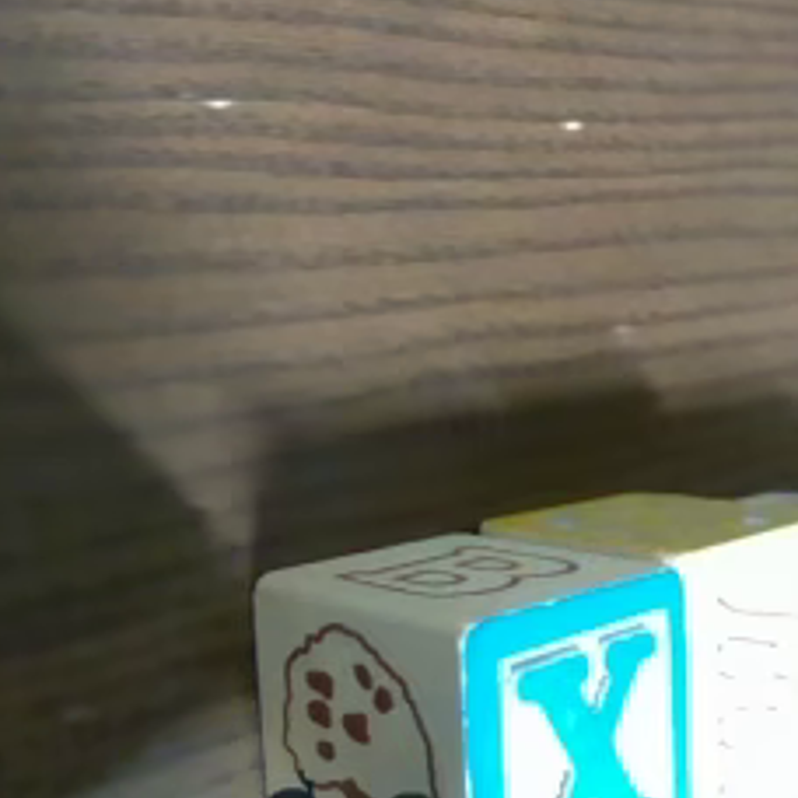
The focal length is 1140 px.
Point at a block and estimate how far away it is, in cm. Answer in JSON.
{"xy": [470, 656], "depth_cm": 9.1}
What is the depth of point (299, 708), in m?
0.108
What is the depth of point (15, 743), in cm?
10.0
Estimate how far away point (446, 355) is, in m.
0.129
